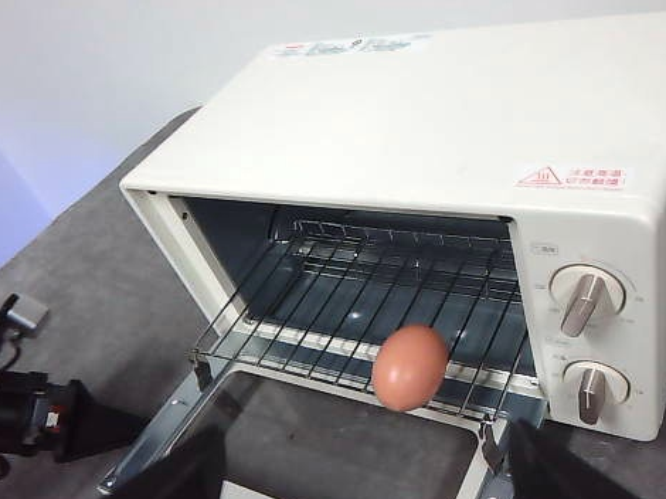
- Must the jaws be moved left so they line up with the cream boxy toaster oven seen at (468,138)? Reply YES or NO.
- NO
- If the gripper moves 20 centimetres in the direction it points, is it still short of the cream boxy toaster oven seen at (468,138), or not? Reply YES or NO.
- YES
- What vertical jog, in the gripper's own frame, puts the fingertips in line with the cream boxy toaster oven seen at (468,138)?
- up: 2.1 centimetres
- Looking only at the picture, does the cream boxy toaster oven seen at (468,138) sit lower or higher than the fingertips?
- higher
